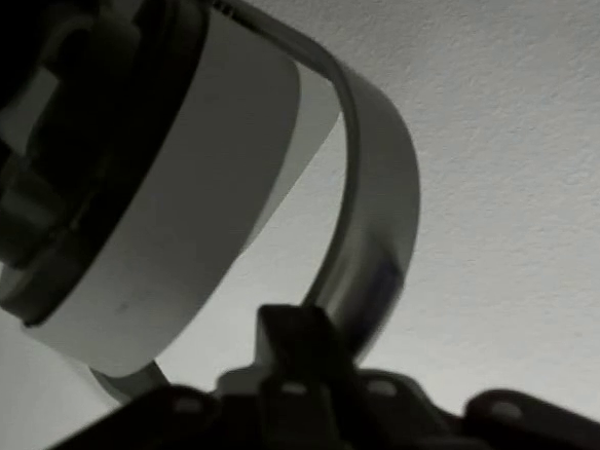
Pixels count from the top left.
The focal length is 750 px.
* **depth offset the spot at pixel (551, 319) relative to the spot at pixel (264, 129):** 15.3 in
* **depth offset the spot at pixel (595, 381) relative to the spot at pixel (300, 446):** 18.3 in
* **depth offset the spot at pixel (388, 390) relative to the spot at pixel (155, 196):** -1.8 in
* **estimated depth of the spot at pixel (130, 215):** 7.0 in
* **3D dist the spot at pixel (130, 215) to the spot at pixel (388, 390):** 3.1 in
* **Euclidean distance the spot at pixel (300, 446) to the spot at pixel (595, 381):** 20.3 in
